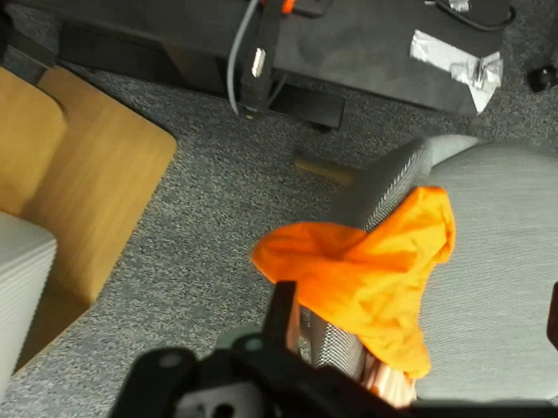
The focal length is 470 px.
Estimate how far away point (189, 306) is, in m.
1.177
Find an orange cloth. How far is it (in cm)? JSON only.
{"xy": [367, 275], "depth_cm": 35.0}
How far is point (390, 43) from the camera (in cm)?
37.6
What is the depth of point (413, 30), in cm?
37.7
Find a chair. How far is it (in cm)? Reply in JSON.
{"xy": [514, 268], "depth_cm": 71.0}
